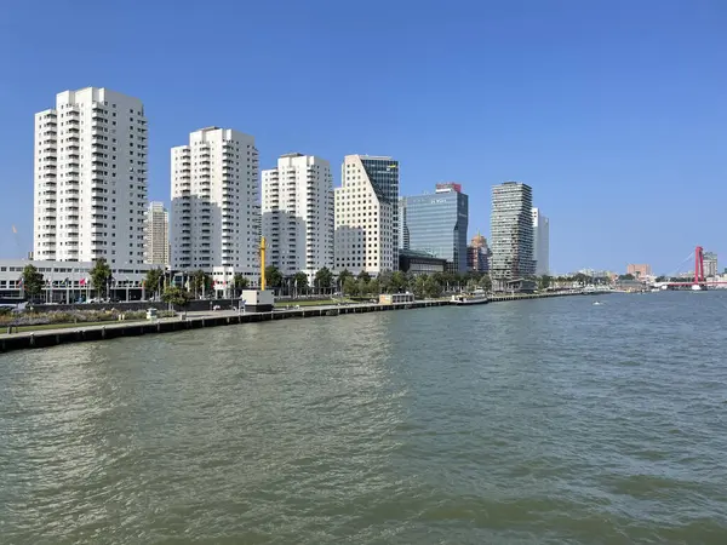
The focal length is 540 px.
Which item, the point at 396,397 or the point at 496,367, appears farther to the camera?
the point at 496,367

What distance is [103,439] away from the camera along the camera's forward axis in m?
22.2

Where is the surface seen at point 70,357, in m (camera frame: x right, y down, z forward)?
(-24.94, 7.28, 46.00)

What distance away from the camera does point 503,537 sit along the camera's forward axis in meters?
14.1

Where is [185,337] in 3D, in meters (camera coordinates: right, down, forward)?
(-21.42, 7.82, 65.12)

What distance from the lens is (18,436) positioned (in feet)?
74.4

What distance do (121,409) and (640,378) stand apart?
32.2 metres

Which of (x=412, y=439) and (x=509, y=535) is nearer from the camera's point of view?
(x=509, y=535)

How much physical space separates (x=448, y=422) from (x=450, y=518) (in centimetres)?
983

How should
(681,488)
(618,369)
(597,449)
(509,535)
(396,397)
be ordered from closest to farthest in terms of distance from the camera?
(509,535) < (681,488) < (597,449) < (396,397) < (618,369)

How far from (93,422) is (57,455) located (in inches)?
195

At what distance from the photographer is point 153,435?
2266 cm

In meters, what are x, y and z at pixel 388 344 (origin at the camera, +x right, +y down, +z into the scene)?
(2.63, 7.65, 57.25)

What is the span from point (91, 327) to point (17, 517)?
5367cm

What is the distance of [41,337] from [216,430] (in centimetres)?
4074

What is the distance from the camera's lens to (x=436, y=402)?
1132 inches

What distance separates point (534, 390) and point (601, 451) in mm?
11361

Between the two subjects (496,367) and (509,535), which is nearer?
(509,535)

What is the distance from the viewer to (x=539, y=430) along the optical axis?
23.5 m

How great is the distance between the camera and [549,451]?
2066cm

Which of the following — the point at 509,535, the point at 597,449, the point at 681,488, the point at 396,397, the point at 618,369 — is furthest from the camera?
the point at 618,369

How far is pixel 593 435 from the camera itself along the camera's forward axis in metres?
22.8

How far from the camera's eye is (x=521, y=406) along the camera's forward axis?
2797 centimetres
